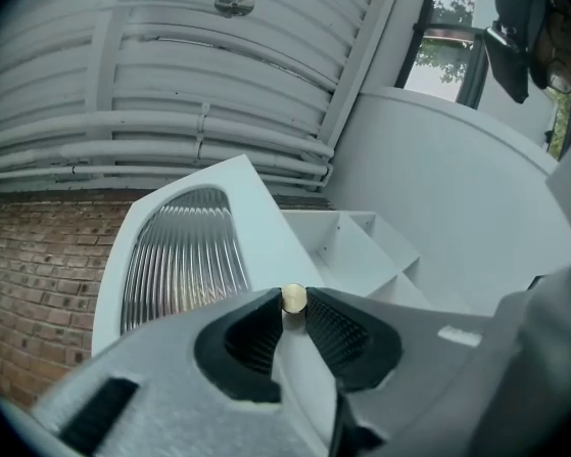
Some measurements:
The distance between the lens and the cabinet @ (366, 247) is 0.538 m.
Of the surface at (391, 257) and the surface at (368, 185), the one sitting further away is the surface at (368, 185).
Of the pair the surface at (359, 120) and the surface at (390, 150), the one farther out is the surface at (359, 120).
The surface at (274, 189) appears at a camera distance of 1.249 m.
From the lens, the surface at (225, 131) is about 0.724 m away.
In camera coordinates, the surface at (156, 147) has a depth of 0.616 m.
